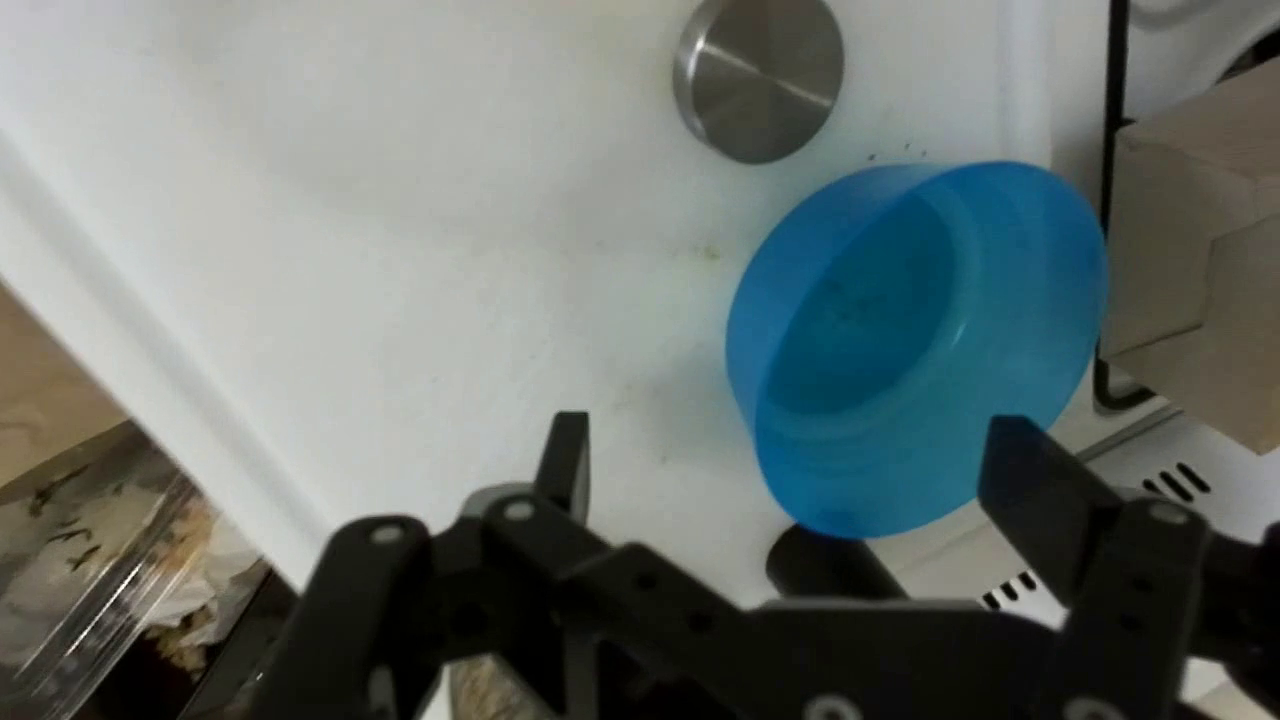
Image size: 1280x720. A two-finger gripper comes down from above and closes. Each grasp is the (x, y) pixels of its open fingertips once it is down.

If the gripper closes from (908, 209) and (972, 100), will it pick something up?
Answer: Yes

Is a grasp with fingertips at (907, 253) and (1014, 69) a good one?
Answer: Yes

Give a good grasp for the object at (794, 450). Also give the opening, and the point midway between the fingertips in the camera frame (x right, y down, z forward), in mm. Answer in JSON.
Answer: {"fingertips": [[746, 500], [812, 421]], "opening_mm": 37, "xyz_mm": [48, 35, 262]}

